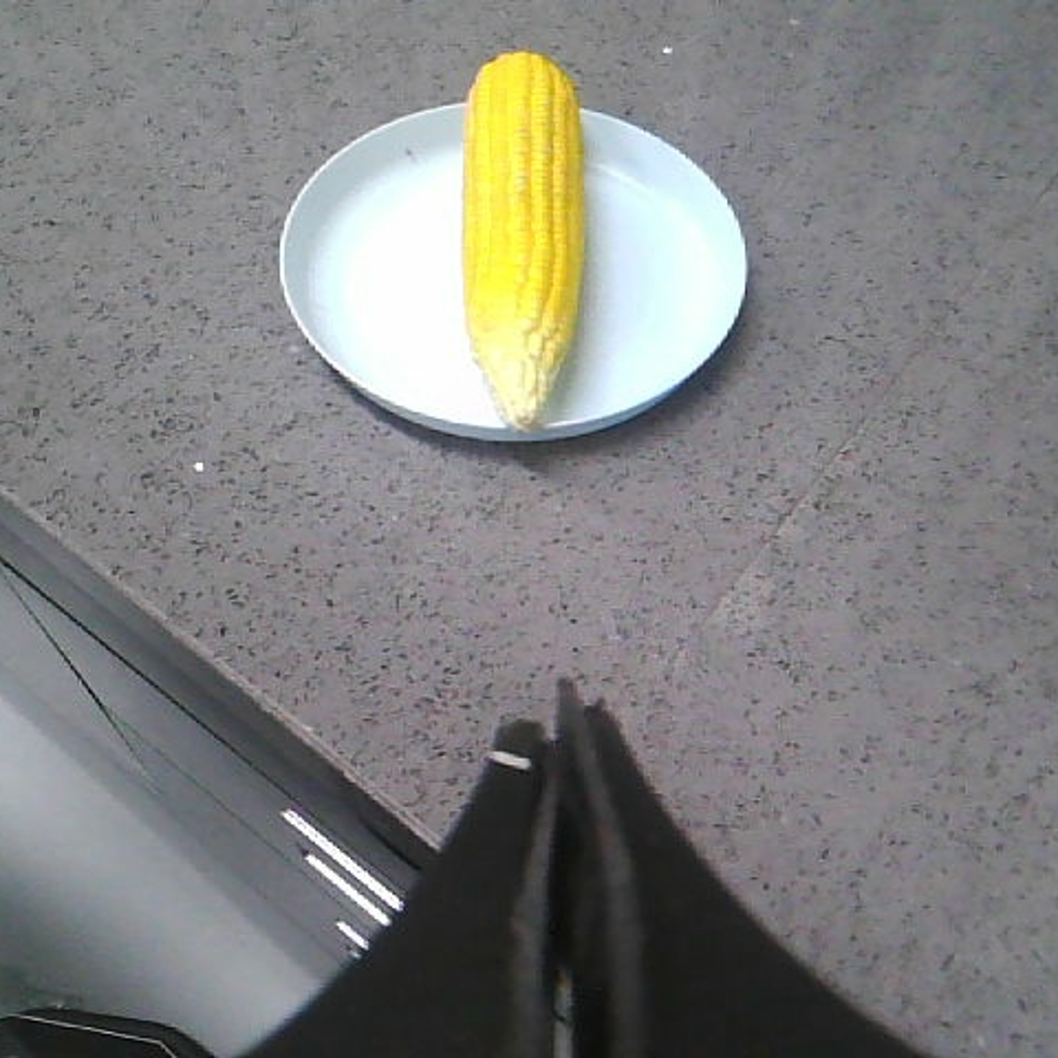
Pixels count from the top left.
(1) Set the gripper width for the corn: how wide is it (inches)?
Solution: Maybe 1.8 inches.
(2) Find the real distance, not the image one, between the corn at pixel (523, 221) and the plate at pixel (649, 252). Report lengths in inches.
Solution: Looks like 3.1 inches.
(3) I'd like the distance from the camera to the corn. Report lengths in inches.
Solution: The camera is 15.6 inches from the corn.
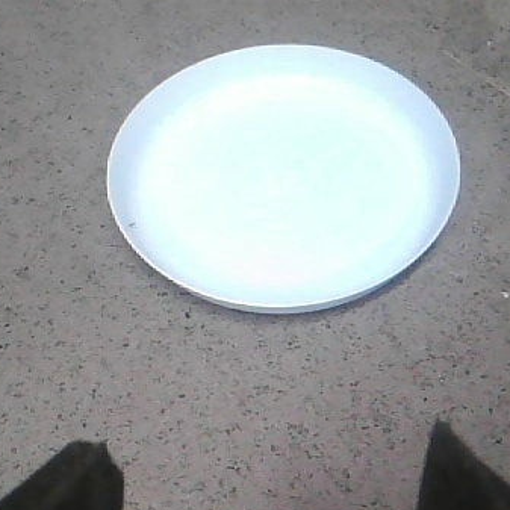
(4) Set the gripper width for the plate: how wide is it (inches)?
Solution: Maybe 7.2 inches.
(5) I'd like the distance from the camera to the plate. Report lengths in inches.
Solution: The camera is 15.9 inches from the plate.
